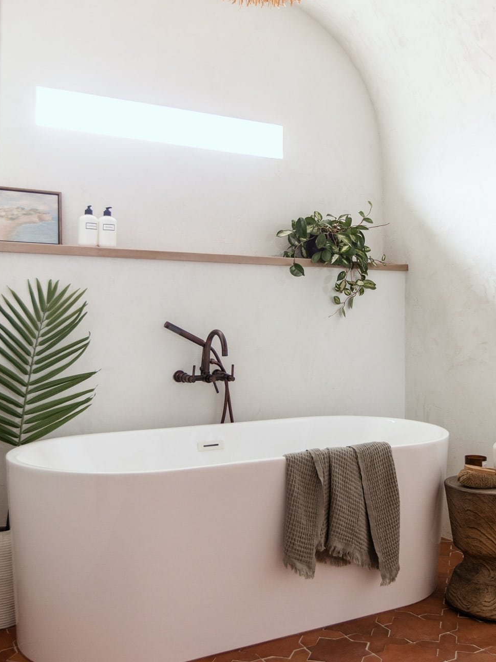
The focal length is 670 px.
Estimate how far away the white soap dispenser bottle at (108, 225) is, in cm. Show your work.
Endpoints: (107, 207), (107, 247)
Real span ≈ 17.5 cm
Apparent span = 247 - 207 = 40 px
Depth = focal length × real span / apparent span = 670 × 17.5 / 40 = 293.1 cm
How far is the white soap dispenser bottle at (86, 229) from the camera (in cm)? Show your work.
Endpoints: (89, 205), (88, 246)
Real span ≈ 17.5 cm
Apparent span = √((89 - 88)² + (246 - 205)²) = 41 px
Depth = focal length × real span / apparent span = 670 × 17.5 / 41 = 286.0 cm
